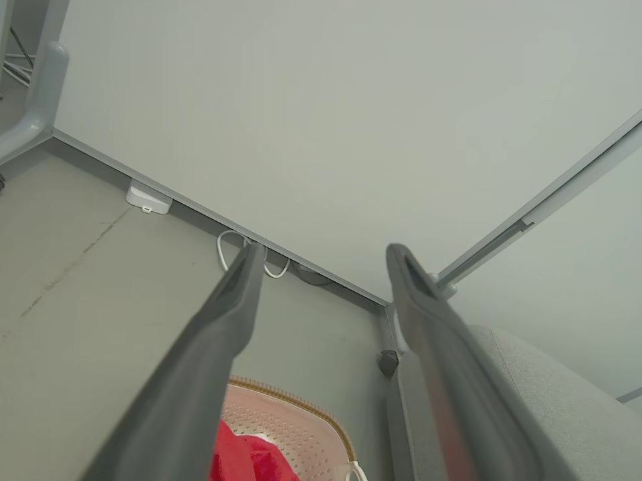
### How far does the camera sit from the basket @ 303,421 (mm)?
501 mm

### Find the depth of the point at 548,403. Report lengths in mm.
506 mm

### how far away is the point at 214,222 from the camera in this shot
Report lengths in mm.
871 mm

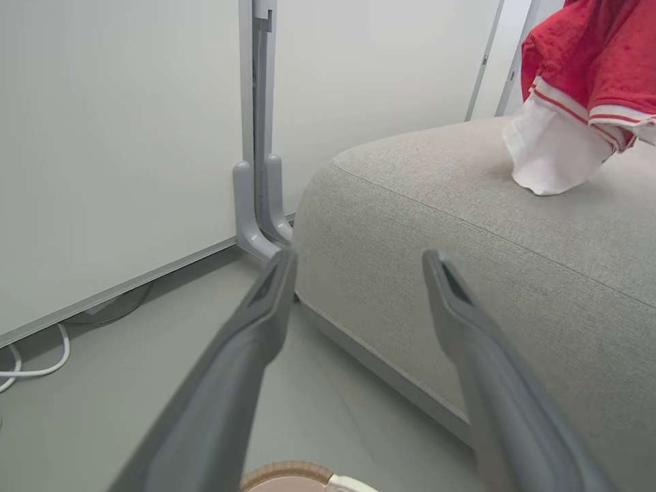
### How far does the camera sit from the point at 70,148 (mm)?
460 mm

### Find the depth of the wall @ 70,137. Report lengths in mm.
455 mm

### how far away is the point at 571,65 from the camera in this shot
Report lengths in mm.
308 mm

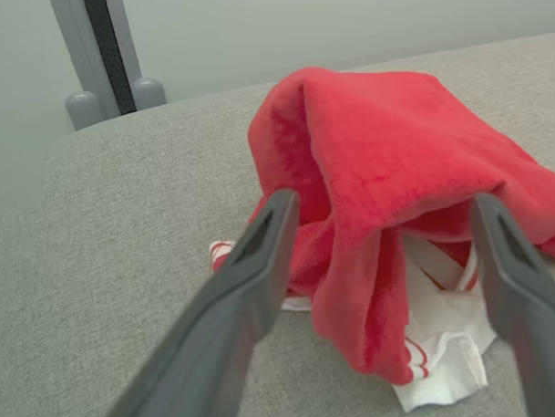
### How far does the camera sit from the garment @ 391,149 (mm)?
119 mm

### Find the depth of the point at 217,198. Report lengths in mm.
294 mm

### how far away is the point at 546,145 from the camera in this shot
Report lengths in mm.
295 mm

